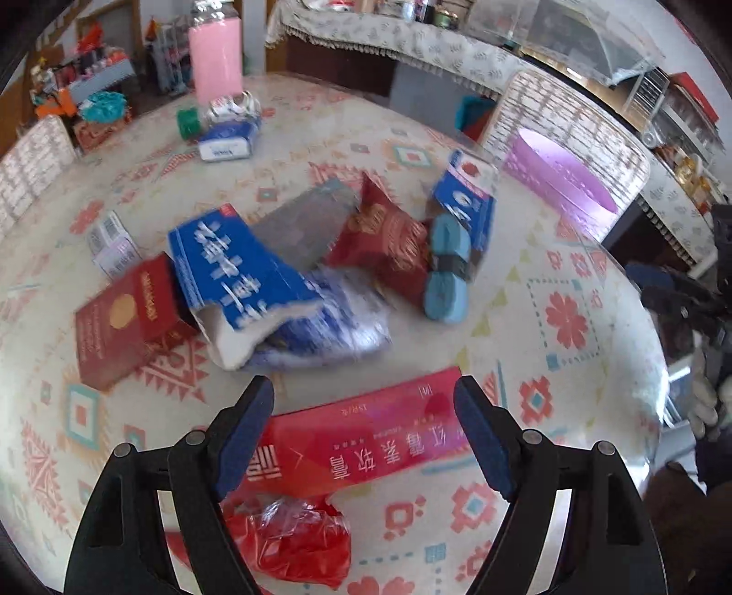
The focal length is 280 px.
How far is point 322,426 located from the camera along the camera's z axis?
0.109 metres

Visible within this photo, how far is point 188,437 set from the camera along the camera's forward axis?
0.067 meters

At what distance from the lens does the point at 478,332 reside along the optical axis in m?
0.174

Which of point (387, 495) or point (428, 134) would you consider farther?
point (428, 134)

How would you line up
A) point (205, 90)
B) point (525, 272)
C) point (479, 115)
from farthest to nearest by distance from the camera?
point (479, 115) > point (205, 90) > point (525, 272)

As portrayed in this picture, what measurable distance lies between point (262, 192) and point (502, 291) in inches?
8.15

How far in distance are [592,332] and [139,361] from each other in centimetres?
34.1

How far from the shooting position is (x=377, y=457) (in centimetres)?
10.7

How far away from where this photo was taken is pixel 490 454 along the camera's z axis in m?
0.073

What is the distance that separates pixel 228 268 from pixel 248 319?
3.0 cm

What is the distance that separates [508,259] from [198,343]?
9.33 inches

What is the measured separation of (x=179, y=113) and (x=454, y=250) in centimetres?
33.6

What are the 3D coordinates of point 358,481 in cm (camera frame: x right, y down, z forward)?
(-0.3, 7.5, 10.2)

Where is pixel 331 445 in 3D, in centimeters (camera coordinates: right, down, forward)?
(-1.4, 5.8, 10.6)

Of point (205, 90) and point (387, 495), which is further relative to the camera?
point (205, 90)

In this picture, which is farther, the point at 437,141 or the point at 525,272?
the point at 437,141

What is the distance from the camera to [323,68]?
40.09 inches

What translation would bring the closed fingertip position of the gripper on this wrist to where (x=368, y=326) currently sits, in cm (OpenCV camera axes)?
(0.2, -2.4, 0.5)

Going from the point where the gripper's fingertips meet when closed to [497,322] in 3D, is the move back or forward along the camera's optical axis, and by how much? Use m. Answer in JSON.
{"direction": "forward", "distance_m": 0.049}

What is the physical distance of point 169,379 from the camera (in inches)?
5.19

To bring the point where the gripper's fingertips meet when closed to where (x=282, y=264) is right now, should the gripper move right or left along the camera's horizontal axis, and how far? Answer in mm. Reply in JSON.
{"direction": "left", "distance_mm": 37}

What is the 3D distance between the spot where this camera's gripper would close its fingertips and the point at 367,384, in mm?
21

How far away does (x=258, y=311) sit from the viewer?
11.2cm

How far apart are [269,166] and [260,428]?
0.229 m

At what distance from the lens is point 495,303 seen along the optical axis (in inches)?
7.35

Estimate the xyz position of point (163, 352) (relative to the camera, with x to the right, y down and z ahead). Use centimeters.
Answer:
(-12.0, 2.8, 13.4)

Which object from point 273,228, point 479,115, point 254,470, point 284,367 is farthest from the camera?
point 479,115
